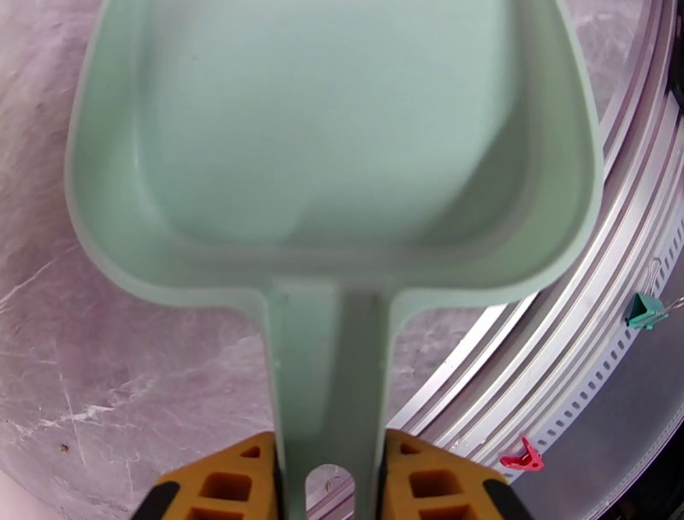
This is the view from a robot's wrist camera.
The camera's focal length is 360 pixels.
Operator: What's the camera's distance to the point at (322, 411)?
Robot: Depth: 2.7 in.
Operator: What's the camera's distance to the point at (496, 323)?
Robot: Depth: 8.0 in.
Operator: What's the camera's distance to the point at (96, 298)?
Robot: Depth: 6.7 in.
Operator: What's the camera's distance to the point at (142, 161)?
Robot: Depth: 3.7 in.
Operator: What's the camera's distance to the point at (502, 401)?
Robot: Depth: 8.8 in.
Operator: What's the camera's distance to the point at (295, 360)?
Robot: Depth: 2.6 in.
